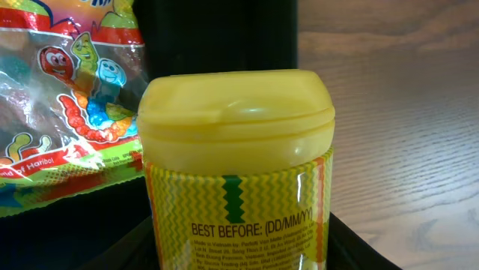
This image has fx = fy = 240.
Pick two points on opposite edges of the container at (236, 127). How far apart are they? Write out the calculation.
Physical size ≈ 5.1 cm
Edges: (145, 169), (331, 169)
Size in the image = 331 - 145 = 186 px
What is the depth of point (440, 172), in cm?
24.9
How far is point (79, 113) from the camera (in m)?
0.133
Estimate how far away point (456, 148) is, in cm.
24.7
